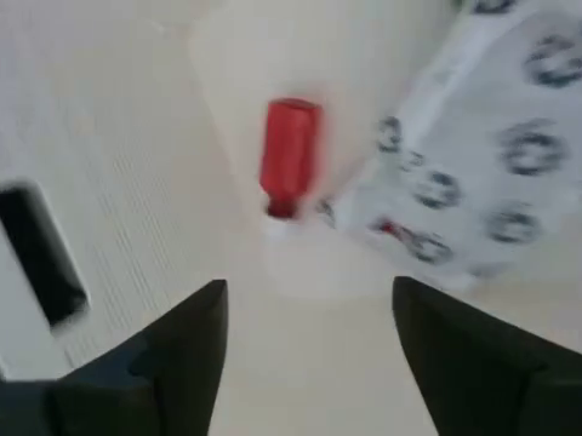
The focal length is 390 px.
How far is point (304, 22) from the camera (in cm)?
28.5
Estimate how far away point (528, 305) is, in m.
0.275
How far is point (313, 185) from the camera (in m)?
0.324
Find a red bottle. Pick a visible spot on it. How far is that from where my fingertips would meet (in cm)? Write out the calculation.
Where the fingertips would meet: at (307, 290), depth ≈ 11.0 cm
Red bottle: at (294, 120), depth ≈ 29.0 cm
Ahead = object depth - fingertip depth = 29.0 - 11.0 = 18.0 cm
Right of the fingertips ≈ 0.7 cm
Down from the fingertips ≈ -9.4 cm
Distance = sqrt(ahead^2 + right^2 + down^2) = sqrt(18.0^2 + 0.7^2 + (-9.4)^2) = 20.3 cm
